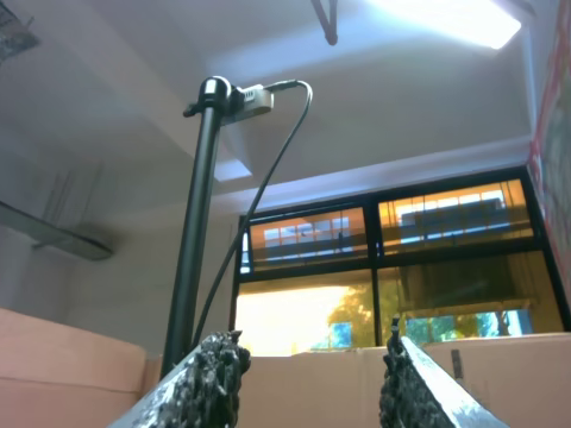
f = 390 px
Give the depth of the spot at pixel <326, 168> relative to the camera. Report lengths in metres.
3.070

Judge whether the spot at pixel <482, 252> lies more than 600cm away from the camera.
No

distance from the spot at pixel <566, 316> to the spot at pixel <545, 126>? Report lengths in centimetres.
120.3

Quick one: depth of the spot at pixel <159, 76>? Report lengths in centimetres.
258.5

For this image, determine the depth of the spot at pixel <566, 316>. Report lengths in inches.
89.8

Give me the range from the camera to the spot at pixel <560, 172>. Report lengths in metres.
1.928

